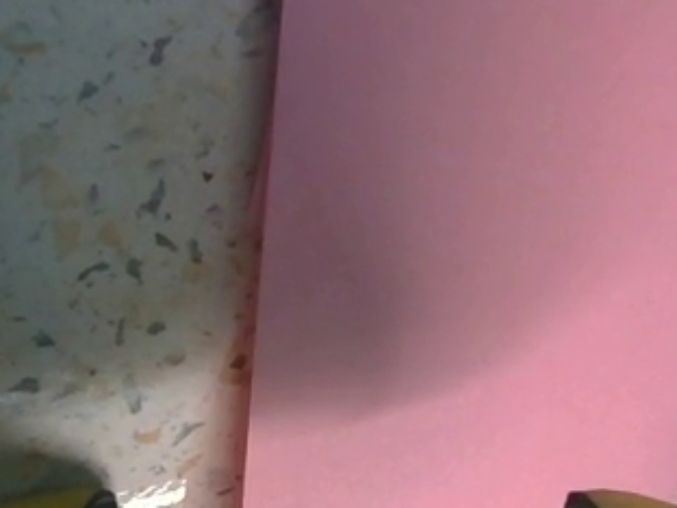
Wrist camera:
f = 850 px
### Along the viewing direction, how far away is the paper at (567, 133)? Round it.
approximately 0.11 m

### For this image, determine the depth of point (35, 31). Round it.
approximately 0.07 m

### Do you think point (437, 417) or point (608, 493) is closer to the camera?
point (608, 493)

